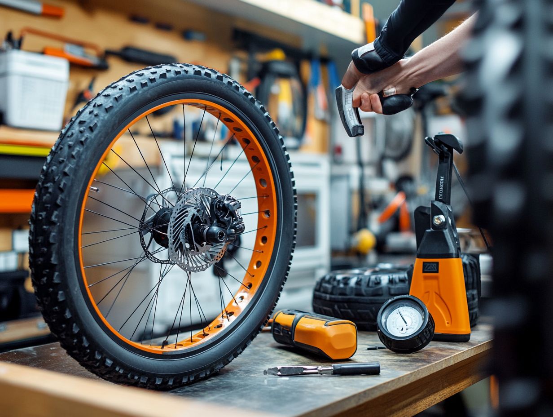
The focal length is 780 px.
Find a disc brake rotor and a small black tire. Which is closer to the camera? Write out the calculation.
Disc brake rotor: at (202, 228), depth ≈ 139.4 cm
Small black tire: at (381, 288), depth ≈ 167.3 cm
Comparison: 139.4 < 167.3
Closer to the camera: disc brake rotor
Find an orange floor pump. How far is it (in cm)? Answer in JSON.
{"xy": [441, 253], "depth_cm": 155.7}
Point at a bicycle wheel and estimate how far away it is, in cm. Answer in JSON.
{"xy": [162, 228], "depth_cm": 138.2}
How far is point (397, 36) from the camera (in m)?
1.478
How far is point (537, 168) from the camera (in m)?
0.918
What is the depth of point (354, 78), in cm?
162.2
